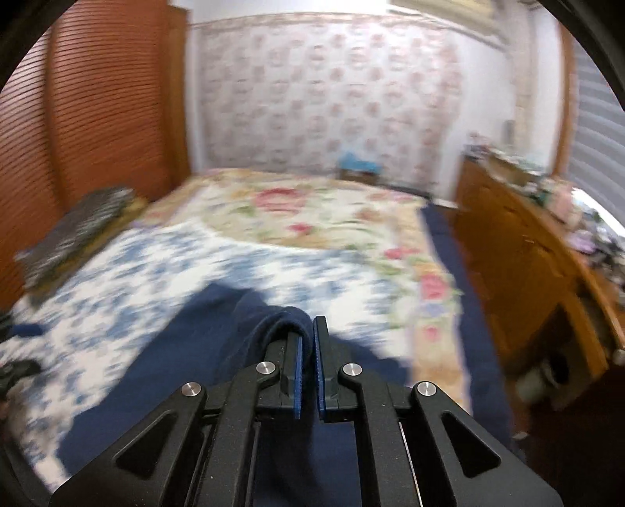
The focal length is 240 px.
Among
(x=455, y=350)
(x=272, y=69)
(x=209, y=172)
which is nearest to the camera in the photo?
(x=455, y=350)

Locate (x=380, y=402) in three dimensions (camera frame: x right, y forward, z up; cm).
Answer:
(2.4, 6.5, -4.7)

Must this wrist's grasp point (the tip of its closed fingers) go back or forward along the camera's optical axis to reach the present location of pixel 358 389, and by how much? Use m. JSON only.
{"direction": "back", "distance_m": 0.055}

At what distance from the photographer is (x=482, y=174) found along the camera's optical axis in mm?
1329

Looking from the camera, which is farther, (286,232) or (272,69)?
(272,69)

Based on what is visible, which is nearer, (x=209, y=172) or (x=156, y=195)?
(x=156, y=195)

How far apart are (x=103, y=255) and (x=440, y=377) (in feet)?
2.611

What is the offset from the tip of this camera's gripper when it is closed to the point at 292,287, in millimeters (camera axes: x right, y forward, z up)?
(-20, 195, -2)

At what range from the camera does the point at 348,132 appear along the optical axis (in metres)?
1.794

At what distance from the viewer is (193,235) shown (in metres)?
0.419

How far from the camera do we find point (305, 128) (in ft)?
6.036

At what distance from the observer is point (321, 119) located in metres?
1.765

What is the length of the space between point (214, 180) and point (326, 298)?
1.271m

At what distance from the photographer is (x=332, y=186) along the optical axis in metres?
1.345

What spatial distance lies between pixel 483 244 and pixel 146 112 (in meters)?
2.193

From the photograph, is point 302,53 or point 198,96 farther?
point 198,96

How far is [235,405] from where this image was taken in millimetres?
63

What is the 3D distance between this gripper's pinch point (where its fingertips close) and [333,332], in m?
0.151

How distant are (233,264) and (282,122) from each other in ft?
6.215

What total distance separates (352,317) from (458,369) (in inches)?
17.12

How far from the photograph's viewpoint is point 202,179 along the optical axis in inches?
51.32

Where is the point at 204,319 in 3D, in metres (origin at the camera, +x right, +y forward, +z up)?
(-0.121, 0.262, -0.072)

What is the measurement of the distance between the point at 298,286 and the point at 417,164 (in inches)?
76.27

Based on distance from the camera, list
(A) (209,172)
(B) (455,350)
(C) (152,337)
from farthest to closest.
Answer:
(A) (209,172), (B) (455,350), (C) (152,337)

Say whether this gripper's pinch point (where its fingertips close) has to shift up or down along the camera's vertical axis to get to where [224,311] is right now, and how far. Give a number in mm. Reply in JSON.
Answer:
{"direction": "down", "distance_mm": 27}

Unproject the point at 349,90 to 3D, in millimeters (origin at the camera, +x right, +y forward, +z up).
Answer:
(341, 1570, 1359)

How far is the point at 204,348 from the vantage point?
23.0 centimetres
